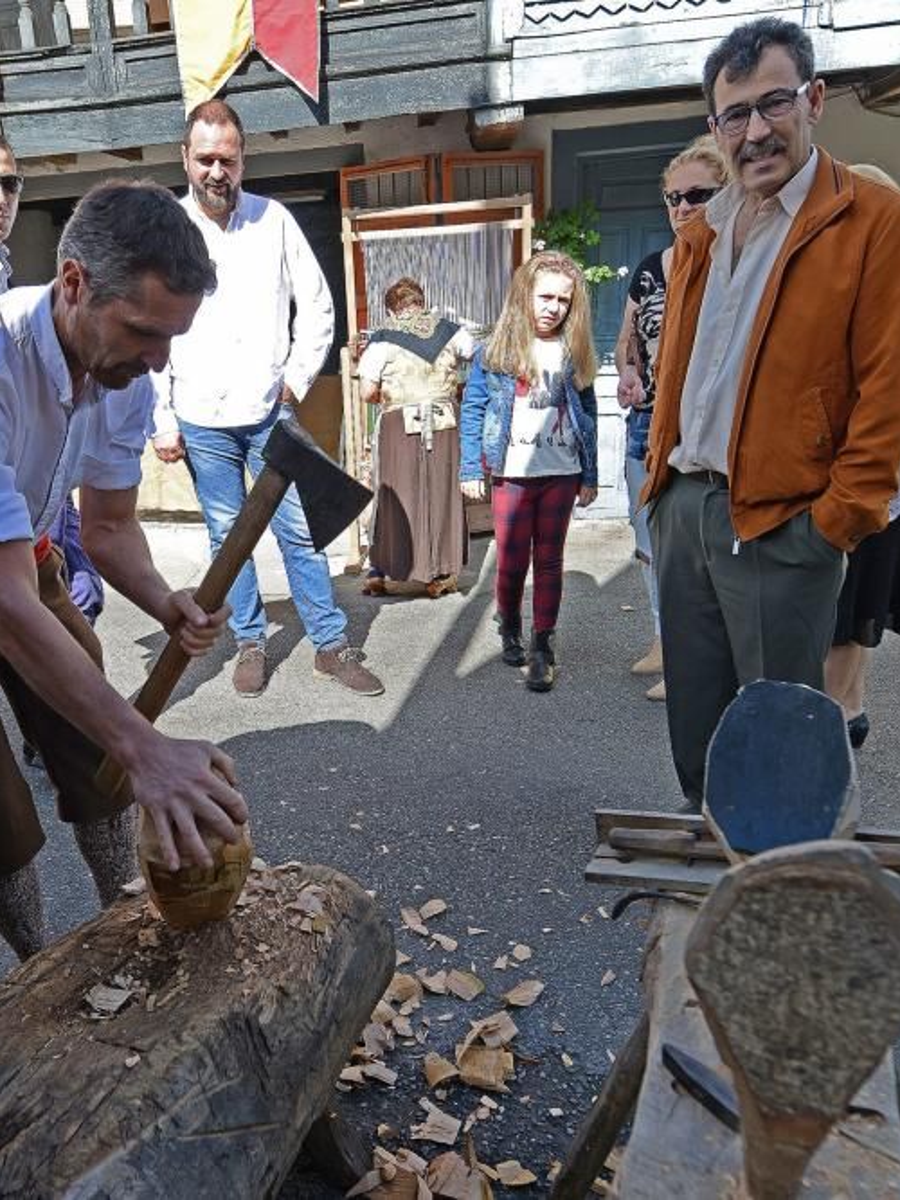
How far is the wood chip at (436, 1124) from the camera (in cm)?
223.6
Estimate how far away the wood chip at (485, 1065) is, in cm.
237.7
